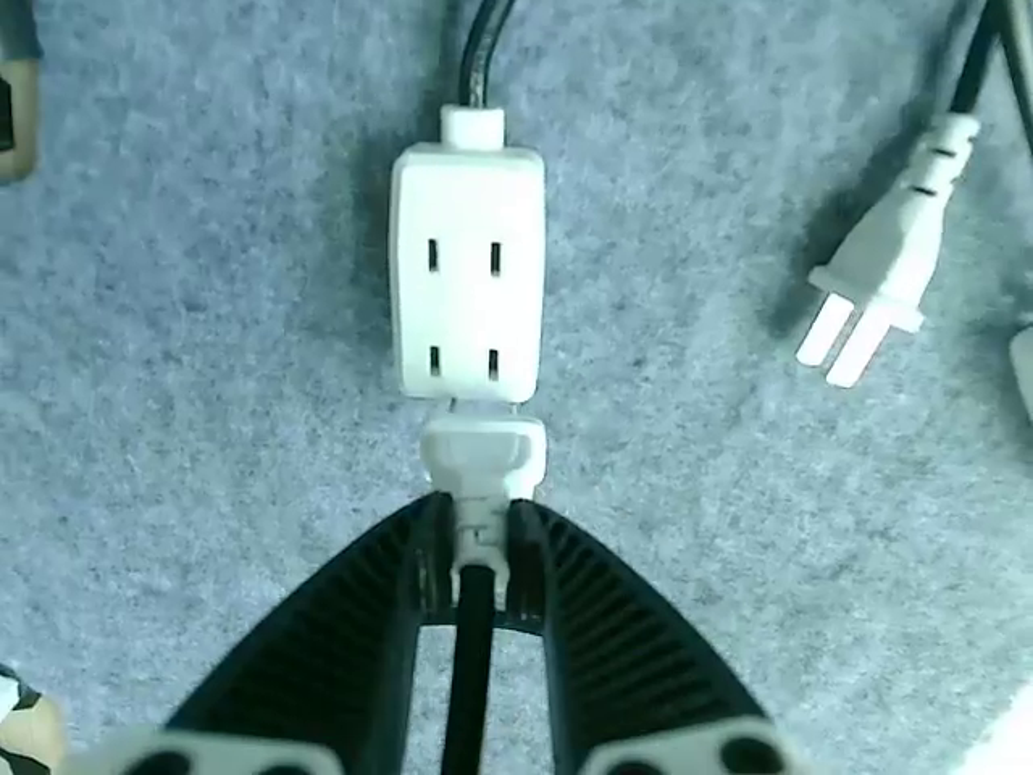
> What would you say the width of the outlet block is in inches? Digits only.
1.2
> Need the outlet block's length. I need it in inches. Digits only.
2.2
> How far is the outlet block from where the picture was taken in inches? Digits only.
5.5
